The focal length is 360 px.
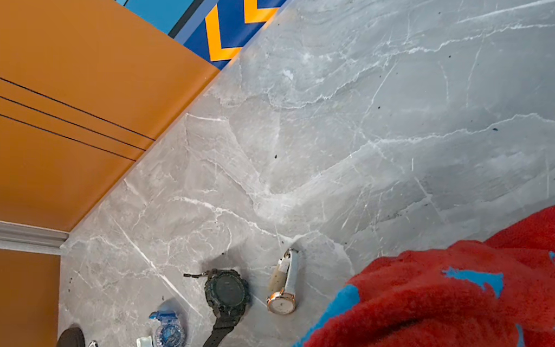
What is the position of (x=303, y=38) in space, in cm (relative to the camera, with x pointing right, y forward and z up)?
(3.6, 48.7, 15.6)

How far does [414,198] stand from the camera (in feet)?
1.051

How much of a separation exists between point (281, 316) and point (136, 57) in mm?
427

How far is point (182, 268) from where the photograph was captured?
54.1 centimetres

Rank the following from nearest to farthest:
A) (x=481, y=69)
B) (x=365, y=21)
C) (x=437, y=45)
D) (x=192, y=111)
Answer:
(x=481, y=69)
(x=437, y=45)
(x=365, y=21)
(x=192, y=111)

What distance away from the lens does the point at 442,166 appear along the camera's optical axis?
1.021ft

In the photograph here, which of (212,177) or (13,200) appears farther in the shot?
(13,200)

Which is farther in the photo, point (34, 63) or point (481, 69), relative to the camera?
point (34, 63)

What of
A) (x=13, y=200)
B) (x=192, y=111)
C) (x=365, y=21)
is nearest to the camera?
(x=365, y=21)

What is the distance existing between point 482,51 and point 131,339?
0.608 m

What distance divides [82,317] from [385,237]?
67.0 cm

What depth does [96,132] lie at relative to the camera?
0.702 metres

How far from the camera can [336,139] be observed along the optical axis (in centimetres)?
40.4

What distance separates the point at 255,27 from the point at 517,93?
1.331 feet

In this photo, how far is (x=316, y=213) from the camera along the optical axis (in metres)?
0.395

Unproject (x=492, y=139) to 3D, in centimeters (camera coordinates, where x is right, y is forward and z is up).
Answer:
(17.6, 28.8, 2.6)

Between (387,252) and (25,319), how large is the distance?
83.4 cm

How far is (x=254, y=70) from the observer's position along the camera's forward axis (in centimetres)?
54.3

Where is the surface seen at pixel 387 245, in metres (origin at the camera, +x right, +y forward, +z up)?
(0.103, 0.325, -0.063)

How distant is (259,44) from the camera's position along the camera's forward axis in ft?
1.807

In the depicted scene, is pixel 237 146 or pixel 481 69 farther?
pixel 237 146

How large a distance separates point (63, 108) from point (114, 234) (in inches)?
8.73

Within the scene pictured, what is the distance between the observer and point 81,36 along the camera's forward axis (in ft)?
1.828
